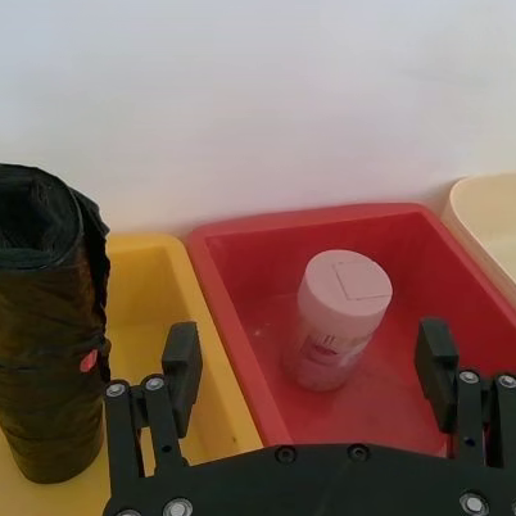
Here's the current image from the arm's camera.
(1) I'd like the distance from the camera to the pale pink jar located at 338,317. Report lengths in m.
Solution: The pale pink jar located at 338,317 sits about 0.274 m away.
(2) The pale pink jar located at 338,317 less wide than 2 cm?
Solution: no
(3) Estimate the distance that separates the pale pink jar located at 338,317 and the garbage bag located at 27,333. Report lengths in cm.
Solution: ~15.7 cm
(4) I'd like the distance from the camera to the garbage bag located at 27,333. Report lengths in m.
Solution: Maybe 0.161 m.
